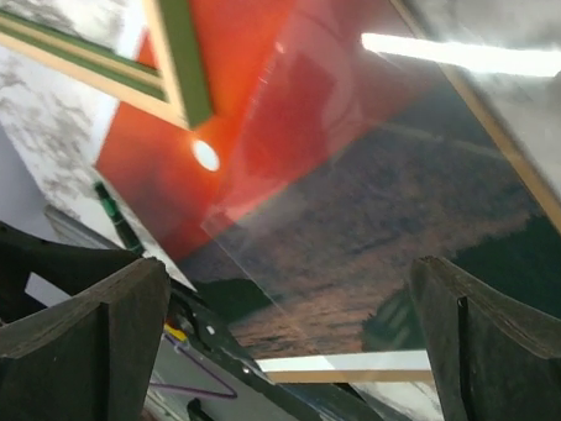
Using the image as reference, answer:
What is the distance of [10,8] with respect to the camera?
44.4 cm

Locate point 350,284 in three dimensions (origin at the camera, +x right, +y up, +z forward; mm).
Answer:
(46, -49, 318)

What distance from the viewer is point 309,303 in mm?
373

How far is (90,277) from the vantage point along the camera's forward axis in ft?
1.429

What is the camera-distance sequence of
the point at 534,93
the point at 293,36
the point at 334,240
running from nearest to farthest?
the point at 534,93
the point at 293,36
the point at 334,240

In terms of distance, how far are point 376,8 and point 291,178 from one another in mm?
126

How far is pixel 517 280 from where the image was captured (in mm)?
220

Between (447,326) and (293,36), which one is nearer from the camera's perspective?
(447,326)

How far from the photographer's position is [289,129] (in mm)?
268

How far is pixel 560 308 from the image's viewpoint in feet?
0.692

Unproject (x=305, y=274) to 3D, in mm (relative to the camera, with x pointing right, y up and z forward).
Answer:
(19, -46, 350)

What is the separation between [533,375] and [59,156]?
0.615 meters

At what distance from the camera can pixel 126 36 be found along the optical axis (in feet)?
1.098

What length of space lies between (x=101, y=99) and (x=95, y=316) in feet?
1.167

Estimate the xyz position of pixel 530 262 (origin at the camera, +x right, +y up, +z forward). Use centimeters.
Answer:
(11.1, -2.3, 20.8)

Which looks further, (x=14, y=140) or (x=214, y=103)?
(x=14, y=140)

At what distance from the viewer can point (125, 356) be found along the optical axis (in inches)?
4.52

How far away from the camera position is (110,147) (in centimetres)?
45.8

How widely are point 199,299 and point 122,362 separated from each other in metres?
0.465

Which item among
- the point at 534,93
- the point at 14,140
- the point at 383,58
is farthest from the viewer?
the point at 14,140

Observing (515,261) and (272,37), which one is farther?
(272,37)

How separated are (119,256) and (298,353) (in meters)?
0.180

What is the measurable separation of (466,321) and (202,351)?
1.991 feet
